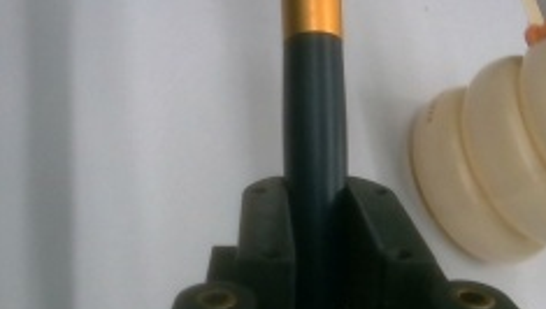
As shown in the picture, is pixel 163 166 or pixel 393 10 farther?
pixel 393 10

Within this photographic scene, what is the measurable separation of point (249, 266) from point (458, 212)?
0.671 ft

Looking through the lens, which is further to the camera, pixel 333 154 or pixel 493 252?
pixel 493 252

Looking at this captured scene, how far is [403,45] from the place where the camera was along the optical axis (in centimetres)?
31.5

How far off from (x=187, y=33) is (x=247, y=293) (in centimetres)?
16.6

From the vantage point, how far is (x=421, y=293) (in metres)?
0.07

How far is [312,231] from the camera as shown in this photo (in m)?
0.09

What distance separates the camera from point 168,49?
0.20m

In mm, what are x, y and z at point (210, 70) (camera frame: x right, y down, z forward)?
(-26, -35, 214)

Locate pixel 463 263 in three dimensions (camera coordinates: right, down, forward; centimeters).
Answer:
(10.3, 6.0, 27.2)

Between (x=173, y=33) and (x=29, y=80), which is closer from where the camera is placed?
(x=29, y=80)

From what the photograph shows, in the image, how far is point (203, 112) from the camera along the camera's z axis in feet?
0.67

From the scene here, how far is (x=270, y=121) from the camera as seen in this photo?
8.83 inches

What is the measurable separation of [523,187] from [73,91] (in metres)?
0.19

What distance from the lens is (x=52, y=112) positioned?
16.6cm

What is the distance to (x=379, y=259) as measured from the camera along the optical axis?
71 mm

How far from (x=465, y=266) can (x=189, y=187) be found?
16.7 centimetres

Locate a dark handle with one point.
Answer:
(317, 115)
